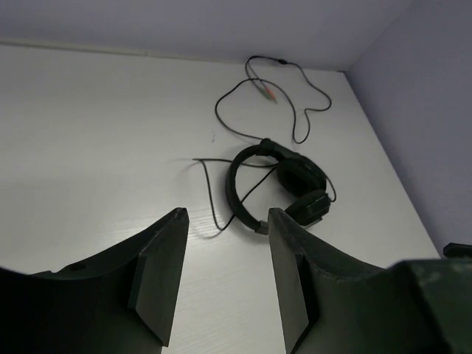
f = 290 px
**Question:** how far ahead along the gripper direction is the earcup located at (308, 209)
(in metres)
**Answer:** 0.167 m

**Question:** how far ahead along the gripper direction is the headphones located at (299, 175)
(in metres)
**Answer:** 0.233 m

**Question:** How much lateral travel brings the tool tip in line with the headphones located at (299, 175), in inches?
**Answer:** 4.3 in right

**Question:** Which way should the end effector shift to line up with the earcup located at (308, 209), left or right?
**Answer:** right

